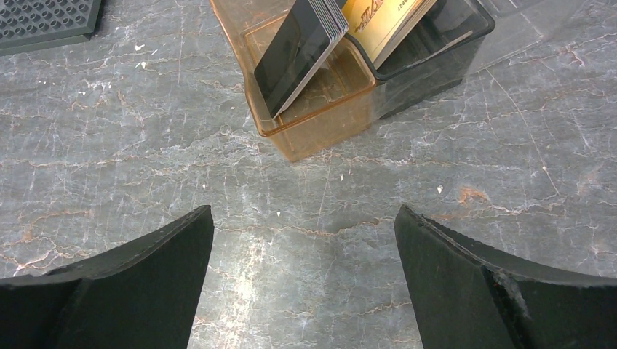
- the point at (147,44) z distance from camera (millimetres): 335
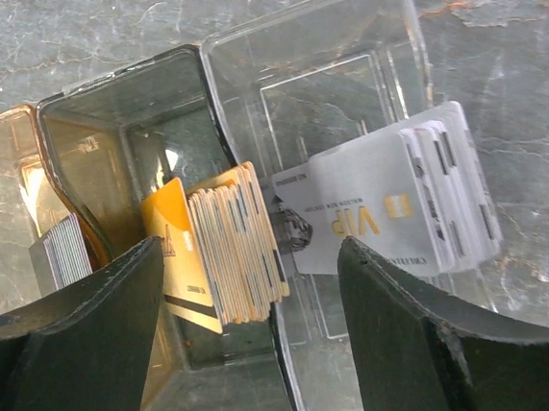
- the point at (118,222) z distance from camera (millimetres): 218
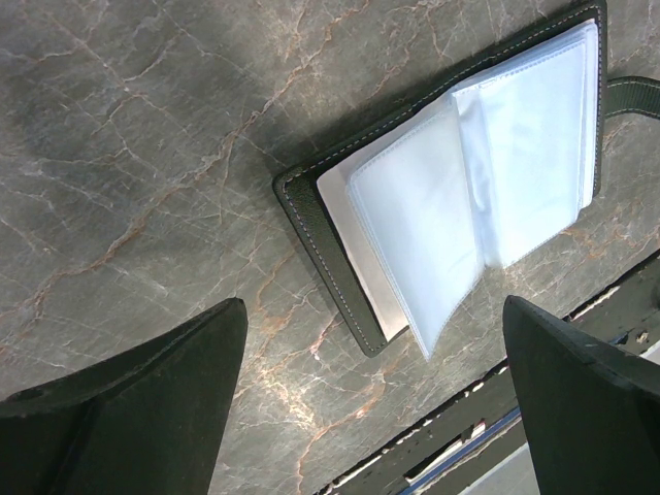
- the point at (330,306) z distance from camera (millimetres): 207
